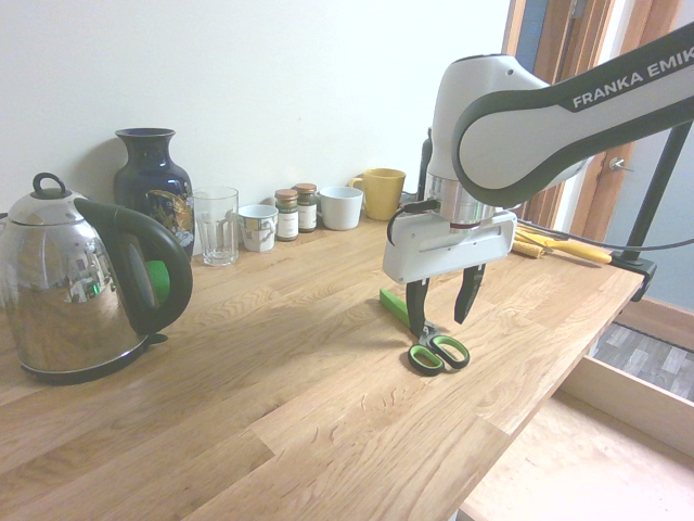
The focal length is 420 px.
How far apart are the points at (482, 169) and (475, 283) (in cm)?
26.3
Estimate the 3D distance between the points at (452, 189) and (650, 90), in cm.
21.6
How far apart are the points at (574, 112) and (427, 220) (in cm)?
20.5
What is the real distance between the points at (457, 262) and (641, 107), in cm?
28.0
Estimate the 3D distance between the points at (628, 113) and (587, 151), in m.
0.035
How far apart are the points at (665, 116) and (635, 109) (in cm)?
1.9
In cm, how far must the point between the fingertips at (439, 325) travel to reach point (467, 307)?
4.7
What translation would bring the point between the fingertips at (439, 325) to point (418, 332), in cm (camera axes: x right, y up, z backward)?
-3.7, -0.5, 3.4
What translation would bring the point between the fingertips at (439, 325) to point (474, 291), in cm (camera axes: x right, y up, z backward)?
4.8, 4.9, 0.8
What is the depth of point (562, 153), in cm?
33.3
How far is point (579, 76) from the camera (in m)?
0.318
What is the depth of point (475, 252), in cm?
56.0
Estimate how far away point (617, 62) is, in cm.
30.2
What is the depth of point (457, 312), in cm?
63.1
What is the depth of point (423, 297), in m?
0.554
